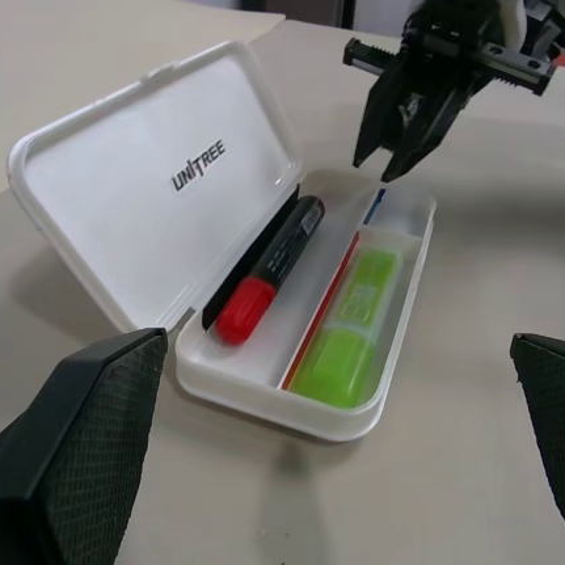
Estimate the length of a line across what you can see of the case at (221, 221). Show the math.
Real span ≈ 15.6 cm
Edge pixels: (83, 109), (395, 363)
Span in the image = √((395 - 83)² + (363 - 109)²) = 402 px
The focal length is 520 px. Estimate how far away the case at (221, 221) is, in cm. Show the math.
Distance from the camera = focal length · real span / span in the image = 520 · 15.6 / 402 = 20.2 cm
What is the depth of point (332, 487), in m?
0.179
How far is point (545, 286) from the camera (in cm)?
27.8
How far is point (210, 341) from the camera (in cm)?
22.5
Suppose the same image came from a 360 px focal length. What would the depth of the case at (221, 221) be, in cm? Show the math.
Distance from the camera = focal length · real span / span in the image = 360 · 15.6 / 402 = 14.0 cm
